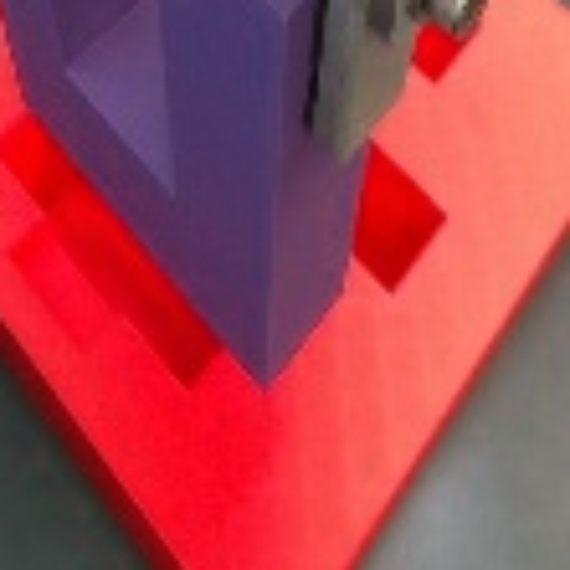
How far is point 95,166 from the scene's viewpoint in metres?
0.213

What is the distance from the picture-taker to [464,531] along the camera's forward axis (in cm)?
30.8

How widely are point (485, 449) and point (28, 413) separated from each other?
177 millimetres

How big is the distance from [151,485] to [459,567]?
0.121m

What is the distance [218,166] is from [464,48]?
0.194 meters

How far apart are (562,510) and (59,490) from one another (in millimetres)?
188

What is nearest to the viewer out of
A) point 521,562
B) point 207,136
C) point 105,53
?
point 207,136

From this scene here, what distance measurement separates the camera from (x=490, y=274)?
11.29 inches

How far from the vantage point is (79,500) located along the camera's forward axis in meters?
0.298

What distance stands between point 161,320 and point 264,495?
90 millimetres

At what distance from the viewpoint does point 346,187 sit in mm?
173

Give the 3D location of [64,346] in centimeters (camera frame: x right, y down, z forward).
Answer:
(-7.3, 1.5, 26.3)

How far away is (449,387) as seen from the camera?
270mm

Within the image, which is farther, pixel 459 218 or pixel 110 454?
pixel 459 218

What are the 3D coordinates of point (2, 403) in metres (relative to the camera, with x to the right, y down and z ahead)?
(-0.110, 0.034, 0.309)

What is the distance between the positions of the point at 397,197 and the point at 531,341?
0.076 metres

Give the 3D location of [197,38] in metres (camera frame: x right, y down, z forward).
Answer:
(-0.015, -0.032, 0.138)

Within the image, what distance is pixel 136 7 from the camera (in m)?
0.205

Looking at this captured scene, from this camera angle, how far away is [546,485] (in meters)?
0.317

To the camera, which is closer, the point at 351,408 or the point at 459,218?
the point at 351,408

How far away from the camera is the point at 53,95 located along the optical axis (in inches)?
8.27

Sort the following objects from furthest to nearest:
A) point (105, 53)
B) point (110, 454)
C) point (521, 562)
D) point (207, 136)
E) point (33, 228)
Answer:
point (521, 562) → point (33, 228) → point (110, 454) → point (105, 53) → point (207, 136)

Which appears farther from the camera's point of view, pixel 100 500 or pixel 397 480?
pixel 100 500
